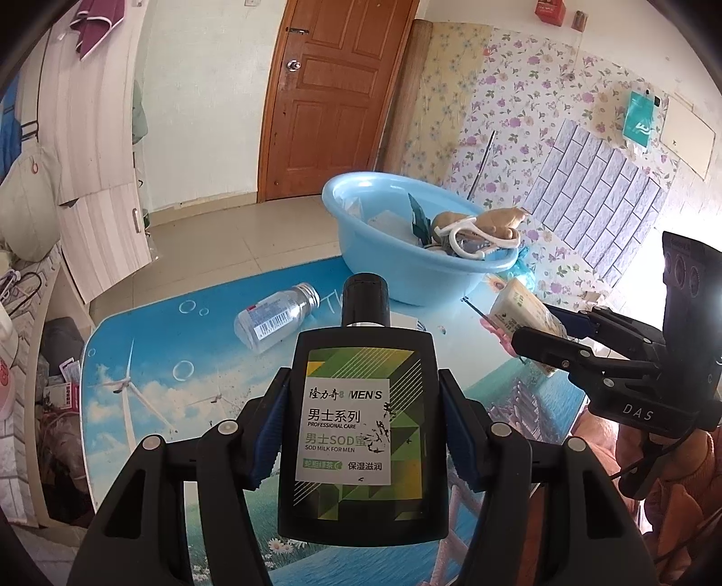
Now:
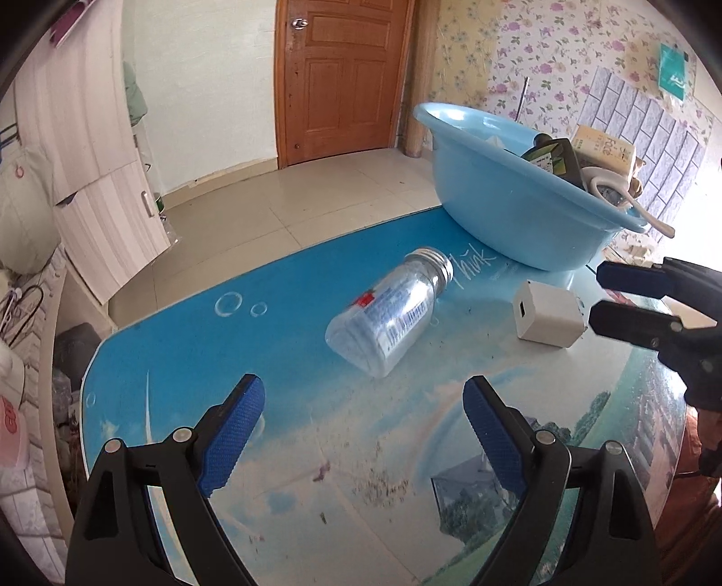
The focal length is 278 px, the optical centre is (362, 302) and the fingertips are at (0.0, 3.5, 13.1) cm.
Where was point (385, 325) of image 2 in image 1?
[259, 322]
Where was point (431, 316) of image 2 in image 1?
[300, 325]
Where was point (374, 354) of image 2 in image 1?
[253, 339]
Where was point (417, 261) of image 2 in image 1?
[292, 291]
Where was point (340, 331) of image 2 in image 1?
[237, 322]
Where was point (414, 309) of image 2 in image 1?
[280, 317]
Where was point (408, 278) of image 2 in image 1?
[280, 299]
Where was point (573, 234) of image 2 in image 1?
[431, 278]
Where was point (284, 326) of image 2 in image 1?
[215, 322]
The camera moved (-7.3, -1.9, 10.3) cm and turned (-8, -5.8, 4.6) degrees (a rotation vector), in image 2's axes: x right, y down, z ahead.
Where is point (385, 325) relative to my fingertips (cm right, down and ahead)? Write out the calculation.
In image 1: (259, 322)
Lens distortion: too large to triangulate
Estimated depth: about 12.6 cm
Right of the camera = (x - centre x) * depth / focal length = (385 - 362) * 12.6 / 278 = 1.0 cm
Down from the camera = (y - centre y) * depth / focal length = (325 - 302) * 12.6 / 278 = 1.0 cm
From the fingertips = (right, down, depth) - fingertips = (1.0, 1.0, 12.6) - (0.0, 3.5, 13.1) = (1.0, -2.5, -0.5) cm
Between the fingers? no
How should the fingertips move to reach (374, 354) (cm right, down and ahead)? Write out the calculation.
In image 1: (253, 339)
Lens distortion: too large to triangulate
Estimated depth: about 12.5 cm
Right of the camera = (x - centre x) * depth / focal length = (374 - 362) * 12.5 / 278 = 0.5 cm
Down from the camera = (y - centre y) * depth / focal length = (354 - 302) * 12.5 / 278 = 2.3 cm
From the fingertips = (right, down, depth) - fingertips = (0.5, 2.3, 12.5) - (0.0, 3.5, 13.1) = (0.5, -1.2, -0.6) cm
Between the fingers? maybe
